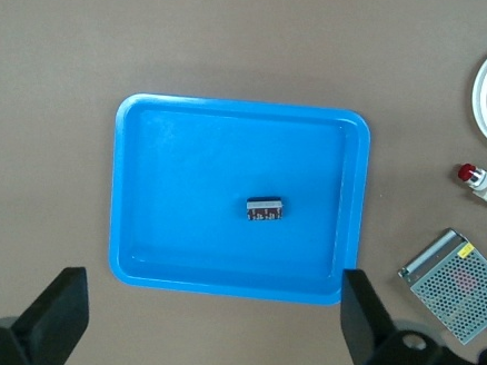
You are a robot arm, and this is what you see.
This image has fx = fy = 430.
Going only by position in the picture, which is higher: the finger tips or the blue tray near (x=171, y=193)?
In the picture, the blue tray near (x=171, y=193) appears higher than the finger tips.
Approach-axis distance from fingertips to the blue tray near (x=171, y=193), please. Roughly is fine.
Roughly 0.43 meters ahead of the tips.
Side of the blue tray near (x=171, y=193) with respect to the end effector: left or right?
That's left.
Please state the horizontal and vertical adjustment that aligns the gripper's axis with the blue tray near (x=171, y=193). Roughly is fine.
It's 0.09 meters to the left and 0.06 meters down.
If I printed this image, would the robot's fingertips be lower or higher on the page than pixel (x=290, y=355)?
The robot's fingertips are higher in the image.
